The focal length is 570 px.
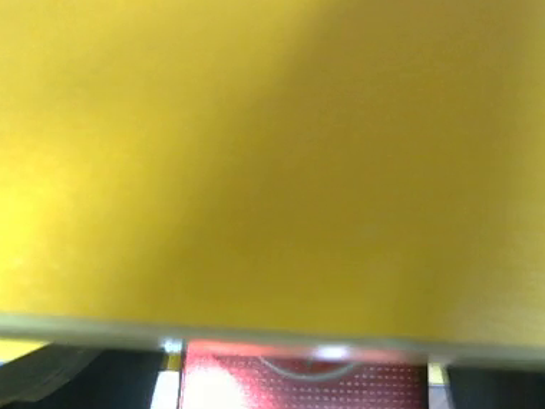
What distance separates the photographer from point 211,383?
10.8 cm

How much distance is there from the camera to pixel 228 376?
109 mm

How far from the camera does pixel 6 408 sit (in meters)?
0.074

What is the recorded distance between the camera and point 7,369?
0.307ft

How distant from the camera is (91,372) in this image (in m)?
0.099
